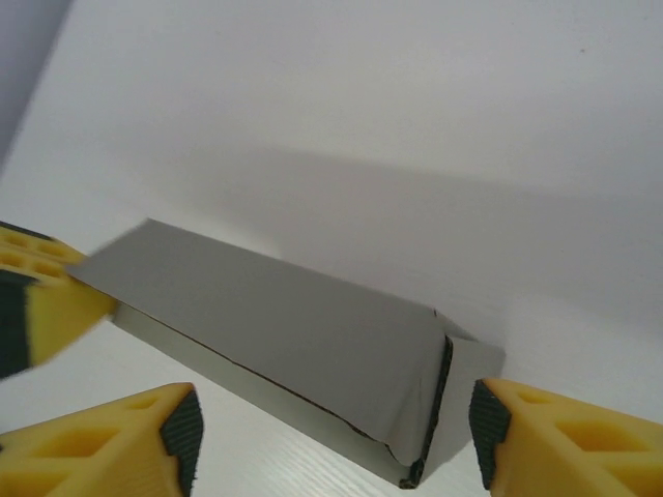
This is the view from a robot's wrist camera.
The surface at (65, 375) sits 35.6 centimetres from the camera.
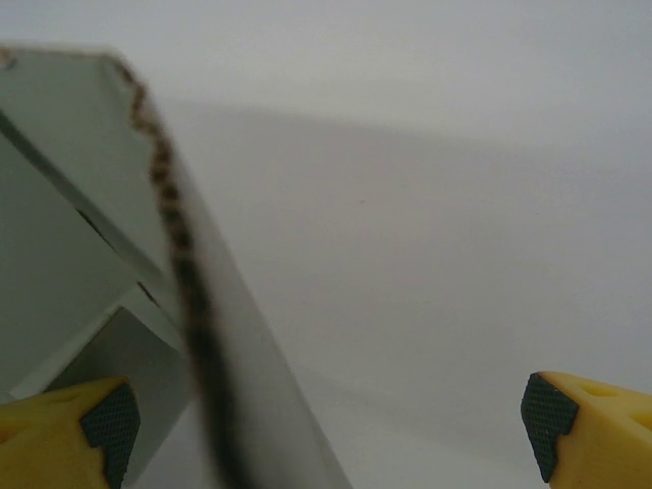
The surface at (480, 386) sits 18.2 centimetres from the camera.
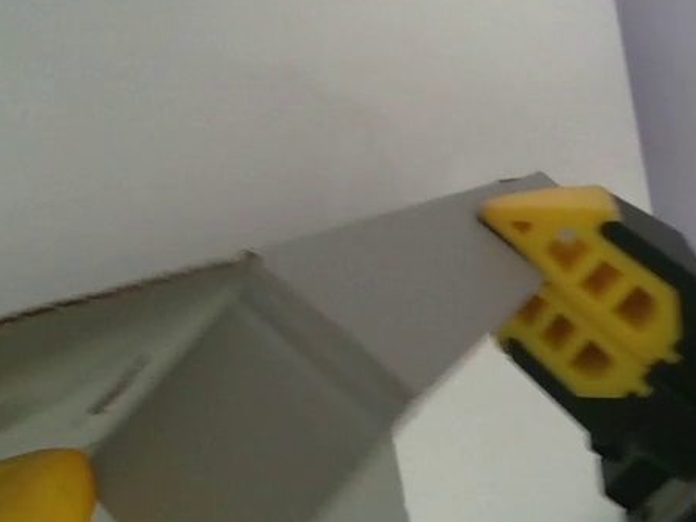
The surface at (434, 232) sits 14.8 centimetres from the camera.
